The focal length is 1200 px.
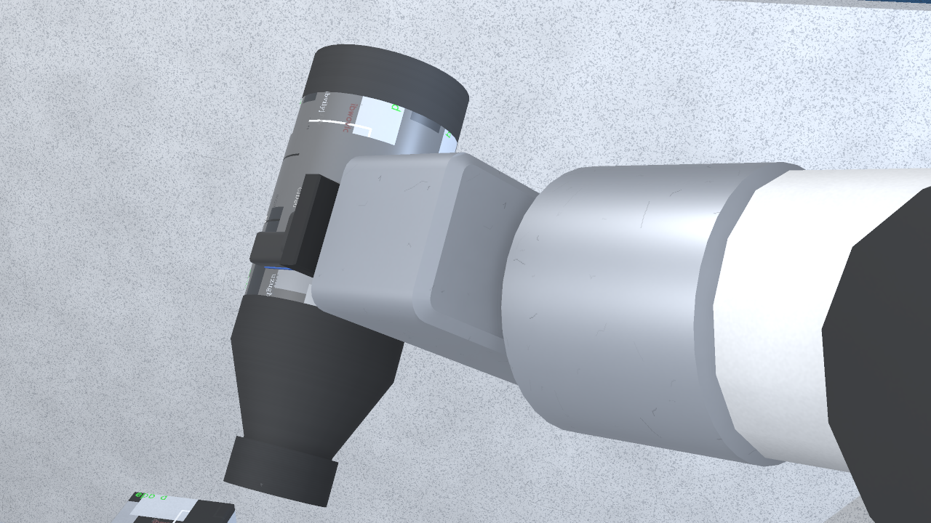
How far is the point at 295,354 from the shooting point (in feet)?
1.062

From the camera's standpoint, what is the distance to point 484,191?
0.854ft

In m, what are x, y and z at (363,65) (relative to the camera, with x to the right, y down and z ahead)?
(-0.029, -0.056, 0.340)

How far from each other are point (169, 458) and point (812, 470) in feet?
1.829

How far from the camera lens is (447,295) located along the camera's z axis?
25.4cm

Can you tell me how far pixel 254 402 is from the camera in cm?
33.1

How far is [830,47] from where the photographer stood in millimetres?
753

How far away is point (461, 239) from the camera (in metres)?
0.256

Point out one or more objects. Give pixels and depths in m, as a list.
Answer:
- bottle (278, 321): 0.326 m

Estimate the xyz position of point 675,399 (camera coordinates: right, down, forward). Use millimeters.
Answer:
(41, 27, 234)

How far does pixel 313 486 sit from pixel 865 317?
0.591 feet

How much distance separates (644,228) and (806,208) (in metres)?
0.033

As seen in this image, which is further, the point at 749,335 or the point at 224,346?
the point at 224,346

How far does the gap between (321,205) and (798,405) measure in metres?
0.119

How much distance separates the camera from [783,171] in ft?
0.798

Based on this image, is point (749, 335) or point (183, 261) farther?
point (183, 261)

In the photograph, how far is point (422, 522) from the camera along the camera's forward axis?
1.019 meters

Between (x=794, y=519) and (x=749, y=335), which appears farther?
(x=794, y=519)
